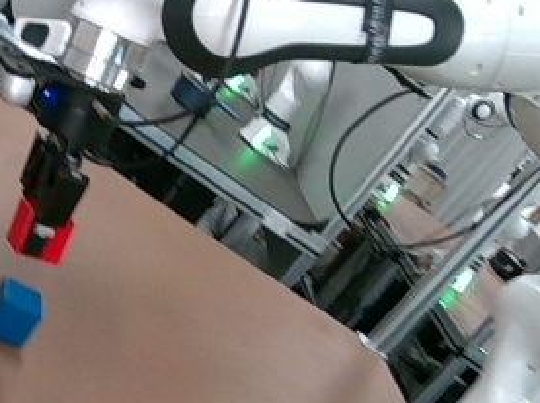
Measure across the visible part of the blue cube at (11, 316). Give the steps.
Actual size ≈ 6.4 cm
Endpoints: (0, 339), (26, 287)
Size in pixels = √((26 - 0)² + (339 - 287)²) = 58 px
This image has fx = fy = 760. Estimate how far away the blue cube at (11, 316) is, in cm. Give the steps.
Depth = focal length · actual size / size in pixels = 760 · 6.4 / 58 = 83.9 cm
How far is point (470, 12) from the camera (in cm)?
69.7
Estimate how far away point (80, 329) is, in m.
0.969
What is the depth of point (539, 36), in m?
0.714
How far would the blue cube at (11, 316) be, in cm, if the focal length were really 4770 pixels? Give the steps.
Depth = focal length · actual size / size in pixels = 4770 · 6.4 / 58 = 526.3 cm
